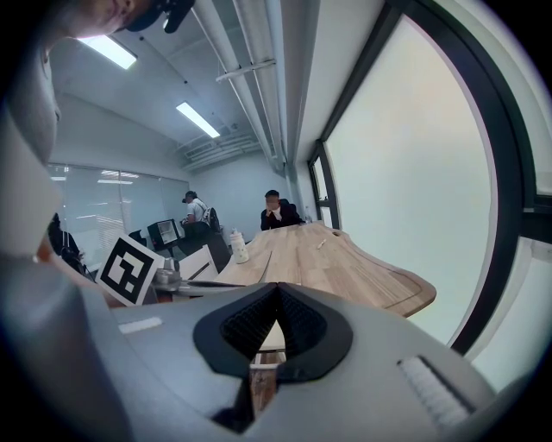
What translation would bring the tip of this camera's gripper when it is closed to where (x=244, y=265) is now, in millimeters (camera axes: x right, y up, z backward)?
(-165, -196, -536)

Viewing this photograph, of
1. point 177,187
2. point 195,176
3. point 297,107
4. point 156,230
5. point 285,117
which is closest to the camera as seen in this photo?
point 297,107

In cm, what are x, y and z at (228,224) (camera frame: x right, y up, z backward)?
(-143.5, -21.2, -363.4)

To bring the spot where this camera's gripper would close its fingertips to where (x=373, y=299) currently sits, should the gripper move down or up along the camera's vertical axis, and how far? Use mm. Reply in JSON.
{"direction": "down", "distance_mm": 146}

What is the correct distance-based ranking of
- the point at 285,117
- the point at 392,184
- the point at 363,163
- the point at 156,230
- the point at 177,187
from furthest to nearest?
the point at 177,187, the point at 156,230, the point at 285,117, the point at 363,163, the point at 392,184

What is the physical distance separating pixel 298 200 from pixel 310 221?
1.551 metres

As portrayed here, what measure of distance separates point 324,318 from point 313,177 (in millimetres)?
2506

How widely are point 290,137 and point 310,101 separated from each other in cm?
101.5

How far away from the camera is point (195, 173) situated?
361.6 cm

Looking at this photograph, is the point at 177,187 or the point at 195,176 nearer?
the point at 177,187

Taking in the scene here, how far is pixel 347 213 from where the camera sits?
4.453 feet

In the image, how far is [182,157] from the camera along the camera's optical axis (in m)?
3.201

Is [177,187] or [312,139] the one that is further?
[177,187]

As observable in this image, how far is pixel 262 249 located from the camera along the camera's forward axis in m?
0.866

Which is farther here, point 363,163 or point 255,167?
point 255,167

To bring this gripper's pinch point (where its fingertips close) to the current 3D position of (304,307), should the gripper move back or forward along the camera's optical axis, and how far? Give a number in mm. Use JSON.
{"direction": "back", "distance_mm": 36}

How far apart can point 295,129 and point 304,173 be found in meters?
0.965

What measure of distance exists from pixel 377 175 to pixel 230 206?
348.2cm

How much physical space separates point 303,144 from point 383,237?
1462mm

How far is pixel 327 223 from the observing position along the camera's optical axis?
225.6 centimetres

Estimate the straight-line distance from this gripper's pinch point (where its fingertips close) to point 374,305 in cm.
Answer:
30.1

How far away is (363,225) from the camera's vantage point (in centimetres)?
105.4

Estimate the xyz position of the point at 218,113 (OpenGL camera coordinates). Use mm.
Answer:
(-1250, 2204, -2191)

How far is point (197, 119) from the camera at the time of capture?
1.699m

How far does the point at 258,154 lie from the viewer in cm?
339.2

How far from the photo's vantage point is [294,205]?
6.619 feet

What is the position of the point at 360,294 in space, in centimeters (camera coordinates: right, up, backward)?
(21.3, -20.0, -27.6)
